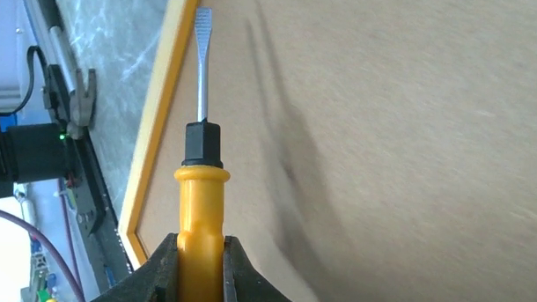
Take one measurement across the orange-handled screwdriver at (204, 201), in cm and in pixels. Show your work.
Physical span ≈ 1.5 cm
Endpoints: (180, 201), (224, 201)
Apparent span = 224 − 180 = 44 px
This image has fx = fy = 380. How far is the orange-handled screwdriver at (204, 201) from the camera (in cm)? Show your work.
Depth = focal length × physical span / apparent span = 380 × 1.5 / 44 = 13.0 cm
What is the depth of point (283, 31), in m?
0.150
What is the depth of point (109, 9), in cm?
29.3
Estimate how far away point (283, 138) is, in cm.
16.0
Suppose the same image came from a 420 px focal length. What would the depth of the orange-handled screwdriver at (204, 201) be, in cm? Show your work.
Depth = focal length × physical span / apparent span = 420 × 1.5 / 44 = 14.3 cm
